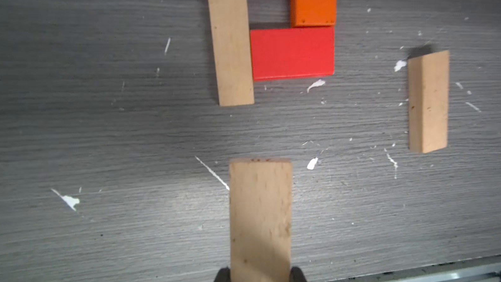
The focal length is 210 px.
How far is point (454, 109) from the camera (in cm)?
19.6
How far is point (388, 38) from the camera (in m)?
0.172
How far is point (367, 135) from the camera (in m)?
0.186
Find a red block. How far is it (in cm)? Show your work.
Pixel: (290, 53)
Edges: (251, 55), (333, 51)
Apparent size = √((333 - 251)² + (55 - 51)²) = 82 px
Actual size ≈ 6.0 cm
Distance from the camera = focal length × actual size / apparent size = 210 × 6.0 / 82 = 15.4 cm
